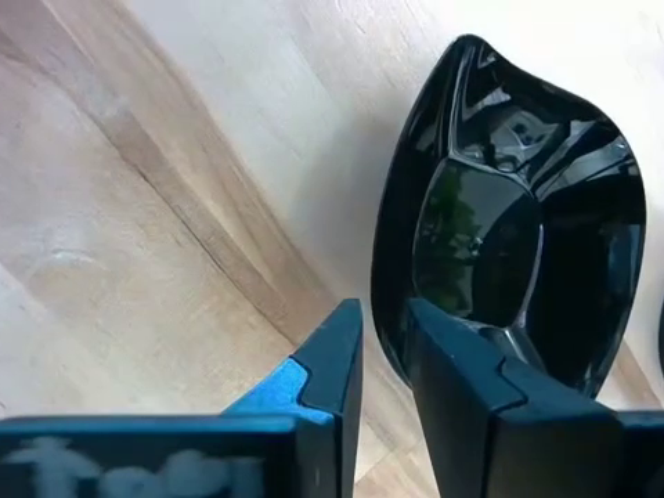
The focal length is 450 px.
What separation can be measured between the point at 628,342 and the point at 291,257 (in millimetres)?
130

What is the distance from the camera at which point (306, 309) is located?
0.124 metres

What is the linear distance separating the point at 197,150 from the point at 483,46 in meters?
0.074

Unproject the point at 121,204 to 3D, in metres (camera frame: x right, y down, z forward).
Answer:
(-0.050, -0.011, 0.109)

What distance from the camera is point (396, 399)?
0.135 meters

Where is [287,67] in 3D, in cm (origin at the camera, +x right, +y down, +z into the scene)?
(-1.2, -4.7, 11.7)

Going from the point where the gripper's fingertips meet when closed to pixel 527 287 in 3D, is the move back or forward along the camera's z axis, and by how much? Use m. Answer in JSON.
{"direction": "forward", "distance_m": 0.021}

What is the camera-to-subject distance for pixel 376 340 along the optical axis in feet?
0.434

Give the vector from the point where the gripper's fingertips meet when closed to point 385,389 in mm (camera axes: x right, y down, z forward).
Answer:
(1, 24, 25)

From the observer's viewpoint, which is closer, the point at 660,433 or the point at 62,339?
the point at 660,433

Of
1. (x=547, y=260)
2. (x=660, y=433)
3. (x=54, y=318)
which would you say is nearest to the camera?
(x=660, y=433)

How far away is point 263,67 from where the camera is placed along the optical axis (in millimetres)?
115

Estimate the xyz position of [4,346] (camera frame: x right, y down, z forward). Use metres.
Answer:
(-0.074, 0.022, 0.105)

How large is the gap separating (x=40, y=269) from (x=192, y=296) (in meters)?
0.034

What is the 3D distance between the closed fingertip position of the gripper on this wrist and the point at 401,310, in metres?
0.008

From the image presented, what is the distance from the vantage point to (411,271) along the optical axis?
0.379 feet

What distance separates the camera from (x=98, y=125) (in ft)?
0.348

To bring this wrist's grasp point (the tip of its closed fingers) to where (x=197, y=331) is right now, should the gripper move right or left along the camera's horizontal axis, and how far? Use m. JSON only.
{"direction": "left", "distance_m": 0.050}

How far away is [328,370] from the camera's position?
7.0cm

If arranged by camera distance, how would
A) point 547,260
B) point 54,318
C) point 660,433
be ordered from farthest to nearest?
1. point 547,260
2. point 54,318
3. point 660,433

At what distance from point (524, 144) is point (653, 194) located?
7.8 centimetres

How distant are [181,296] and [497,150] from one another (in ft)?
0.293

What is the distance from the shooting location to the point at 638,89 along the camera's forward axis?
0.495 ft

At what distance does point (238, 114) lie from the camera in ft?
0.376

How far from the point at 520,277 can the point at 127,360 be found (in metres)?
0.108

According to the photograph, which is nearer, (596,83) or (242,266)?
(242,266)

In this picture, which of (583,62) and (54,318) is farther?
(583,62)
